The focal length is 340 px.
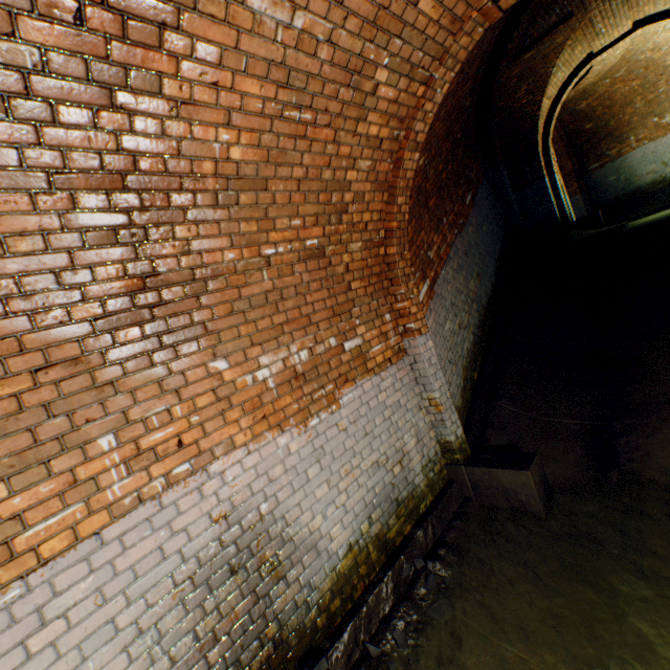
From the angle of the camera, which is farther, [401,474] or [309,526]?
[401,474]

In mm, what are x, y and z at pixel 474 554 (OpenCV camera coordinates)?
(1375, 2157, 3295)

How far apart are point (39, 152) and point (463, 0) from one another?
293 centimetres

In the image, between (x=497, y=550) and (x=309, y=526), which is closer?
(x=309, y=526)

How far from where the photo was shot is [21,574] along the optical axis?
1605 mm

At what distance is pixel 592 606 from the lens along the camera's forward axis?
2660 millimetres

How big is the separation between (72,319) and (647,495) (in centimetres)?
496

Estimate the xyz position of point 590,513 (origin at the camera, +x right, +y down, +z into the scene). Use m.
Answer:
(2.55, 1.78, 3.33)

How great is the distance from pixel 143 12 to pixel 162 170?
658 millimetres

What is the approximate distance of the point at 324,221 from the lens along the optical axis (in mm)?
2975

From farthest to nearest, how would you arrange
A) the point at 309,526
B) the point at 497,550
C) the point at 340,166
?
the point at 497,550, the point at 340,166, the point at 309,526

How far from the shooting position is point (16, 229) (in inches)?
61.1

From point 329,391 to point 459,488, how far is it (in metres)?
2.16

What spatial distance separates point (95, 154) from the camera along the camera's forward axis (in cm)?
165

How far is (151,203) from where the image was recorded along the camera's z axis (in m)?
1.92

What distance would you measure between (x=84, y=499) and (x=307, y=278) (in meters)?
2.12

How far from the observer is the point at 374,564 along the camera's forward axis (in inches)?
119

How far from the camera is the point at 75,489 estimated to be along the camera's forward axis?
178 cm

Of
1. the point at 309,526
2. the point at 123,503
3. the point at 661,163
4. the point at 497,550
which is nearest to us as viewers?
the point at 123,503

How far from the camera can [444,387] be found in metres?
3.96

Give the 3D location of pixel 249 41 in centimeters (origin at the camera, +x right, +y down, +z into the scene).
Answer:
(-46, -160, 182)

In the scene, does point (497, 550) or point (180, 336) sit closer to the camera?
point (180, 336)

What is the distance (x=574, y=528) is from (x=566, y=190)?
1470 cm
